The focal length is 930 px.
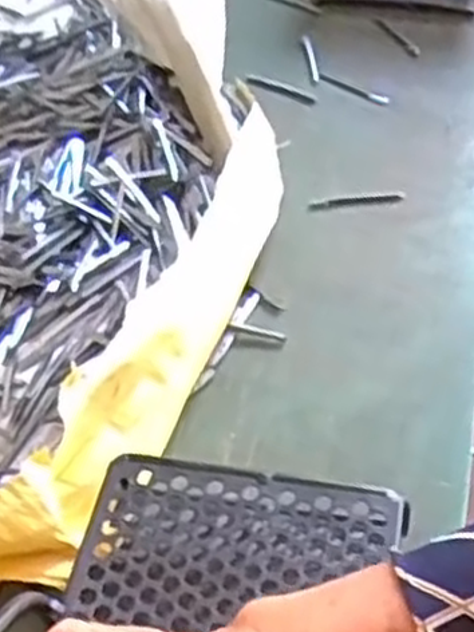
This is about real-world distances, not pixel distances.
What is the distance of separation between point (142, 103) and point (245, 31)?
0.477 feet

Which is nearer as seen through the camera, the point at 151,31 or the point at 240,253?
the point at 240,253

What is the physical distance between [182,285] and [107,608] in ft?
0.769

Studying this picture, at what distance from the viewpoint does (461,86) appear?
2.552ft

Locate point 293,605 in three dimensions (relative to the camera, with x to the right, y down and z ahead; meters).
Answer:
(0.021, 0.109, 0.346)

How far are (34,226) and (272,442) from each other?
0.811 ft

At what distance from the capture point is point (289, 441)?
53.9 centimetres

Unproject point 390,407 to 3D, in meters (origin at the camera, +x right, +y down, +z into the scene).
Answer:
(0.092, 0.055, 0.554)

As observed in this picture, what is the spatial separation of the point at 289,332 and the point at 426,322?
0.089 m

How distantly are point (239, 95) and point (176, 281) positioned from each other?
219mm

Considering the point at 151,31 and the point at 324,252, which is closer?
the point at 324,252

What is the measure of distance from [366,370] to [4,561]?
24.4 centimetres

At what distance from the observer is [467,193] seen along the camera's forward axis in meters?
0.679

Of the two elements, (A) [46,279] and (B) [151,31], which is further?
(B) [151,31]

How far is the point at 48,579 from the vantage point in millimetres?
446

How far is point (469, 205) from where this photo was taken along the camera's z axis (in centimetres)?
67.1

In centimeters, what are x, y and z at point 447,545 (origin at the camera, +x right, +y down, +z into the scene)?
(8.3, 9.0, 35.8)

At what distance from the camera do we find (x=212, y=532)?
1.415 feet

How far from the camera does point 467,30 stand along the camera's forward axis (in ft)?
2.724

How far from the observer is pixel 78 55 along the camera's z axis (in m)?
0.820

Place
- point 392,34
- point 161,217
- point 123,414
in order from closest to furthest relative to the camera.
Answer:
1. point 123,414
2. point 161,217
3. point 392,34

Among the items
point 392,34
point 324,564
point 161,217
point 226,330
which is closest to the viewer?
point 324,564

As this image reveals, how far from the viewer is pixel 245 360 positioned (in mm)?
588
